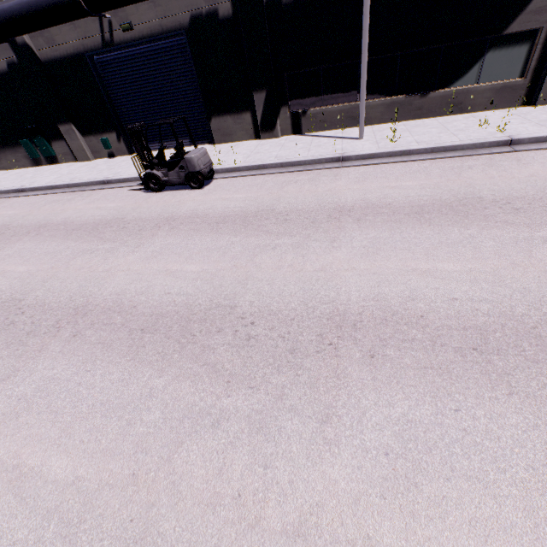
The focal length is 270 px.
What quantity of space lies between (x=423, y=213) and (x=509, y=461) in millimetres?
5021

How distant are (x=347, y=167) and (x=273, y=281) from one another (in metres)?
6.08

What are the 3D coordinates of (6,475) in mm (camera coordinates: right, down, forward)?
(-3130, 2369, 3205)

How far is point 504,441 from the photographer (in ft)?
8.95

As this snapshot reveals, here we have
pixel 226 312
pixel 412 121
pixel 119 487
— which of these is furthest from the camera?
pixel 412 121

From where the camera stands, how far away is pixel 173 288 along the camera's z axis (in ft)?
18.1

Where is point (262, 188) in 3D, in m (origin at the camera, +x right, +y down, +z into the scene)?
(-0.35, -2.81, 9.02)

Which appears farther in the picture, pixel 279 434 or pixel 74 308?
pixel 74 308

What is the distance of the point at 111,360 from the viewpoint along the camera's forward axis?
432cm

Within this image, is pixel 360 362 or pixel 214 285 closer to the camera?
pixel 360 362

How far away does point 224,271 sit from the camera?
5715mm

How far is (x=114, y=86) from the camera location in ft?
43.9

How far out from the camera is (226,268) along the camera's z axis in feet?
19.0

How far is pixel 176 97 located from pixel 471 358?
15413mm

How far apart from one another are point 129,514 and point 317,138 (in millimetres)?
12844

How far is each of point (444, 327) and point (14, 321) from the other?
7.75m

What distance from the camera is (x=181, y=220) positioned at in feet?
26.3

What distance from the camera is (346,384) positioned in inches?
135

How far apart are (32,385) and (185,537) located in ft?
11.1

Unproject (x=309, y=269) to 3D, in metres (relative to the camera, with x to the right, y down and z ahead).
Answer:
(0.71, -0.07, 5.32)

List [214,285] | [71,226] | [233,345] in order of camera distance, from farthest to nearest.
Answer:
1. [71,226]
2. [214,285]
3. [233,345]

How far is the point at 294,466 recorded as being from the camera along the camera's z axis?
2836 millimetres

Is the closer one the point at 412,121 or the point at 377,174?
the point at 377,174
